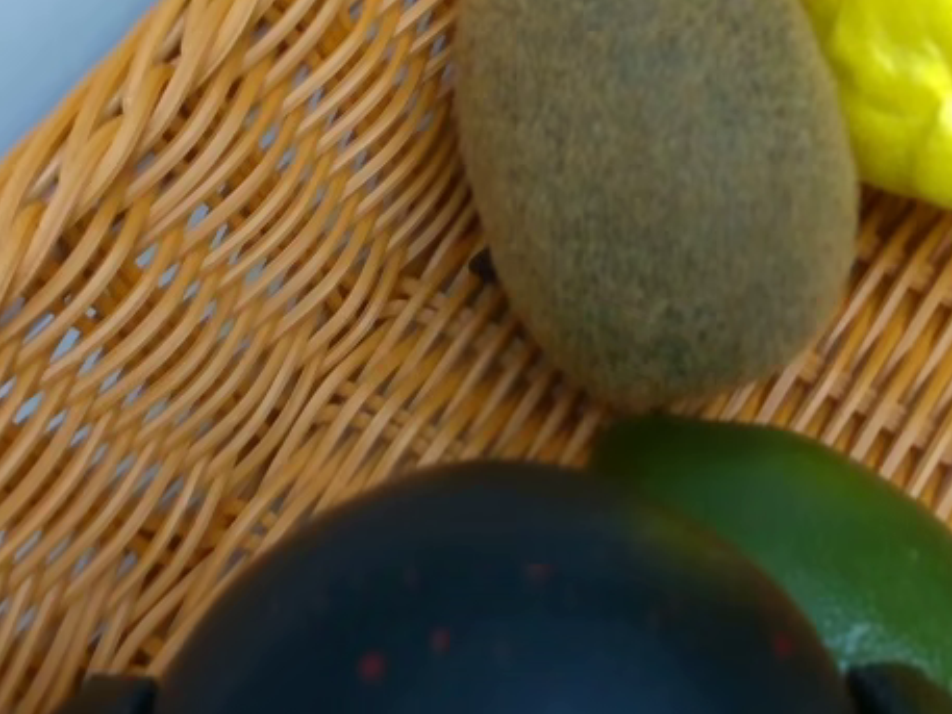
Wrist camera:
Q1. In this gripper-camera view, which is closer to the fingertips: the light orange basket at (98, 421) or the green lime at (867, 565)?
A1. the green lime

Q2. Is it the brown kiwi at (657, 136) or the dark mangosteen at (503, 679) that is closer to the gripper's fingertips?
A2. the dark mangosteen

